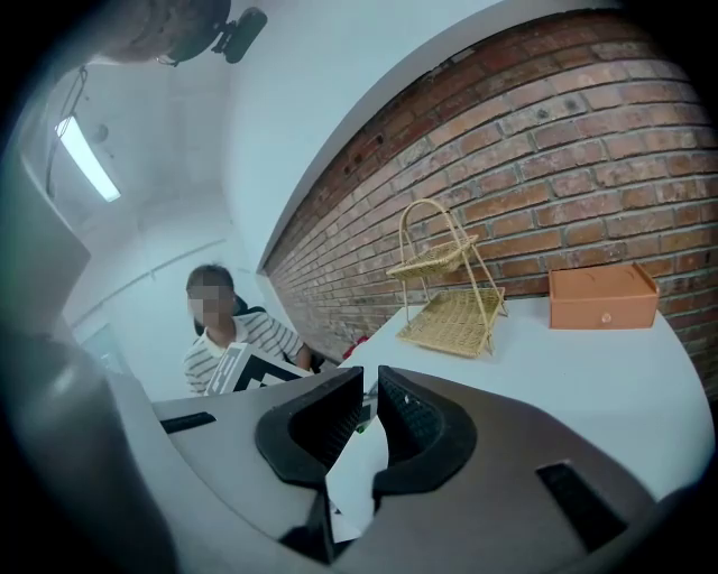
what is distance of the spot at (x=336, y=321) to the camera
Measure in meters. 1.30 m
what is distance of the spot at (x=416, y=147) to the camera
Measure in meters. 0.41 m
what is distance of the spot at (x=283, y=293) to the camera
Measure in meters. 2.10 m
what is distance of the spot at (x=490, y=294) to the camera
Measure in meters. 0.42 m
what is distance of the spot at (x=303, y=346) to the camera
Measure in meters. 0.83 m
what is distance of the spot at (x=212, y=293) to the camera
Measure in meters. 0.50 m
